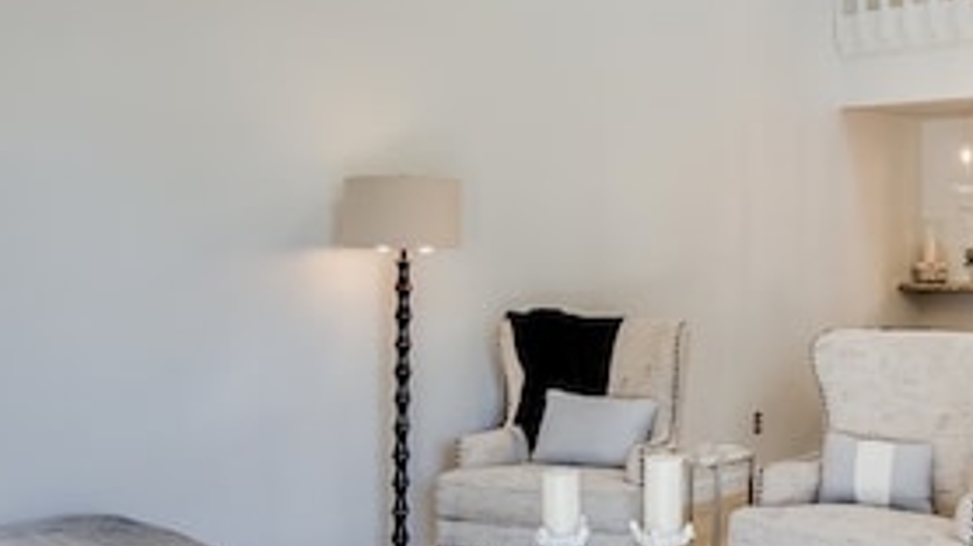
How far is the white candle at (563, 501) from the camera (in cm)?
260.9
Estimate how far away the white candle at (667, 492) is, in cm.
255.1
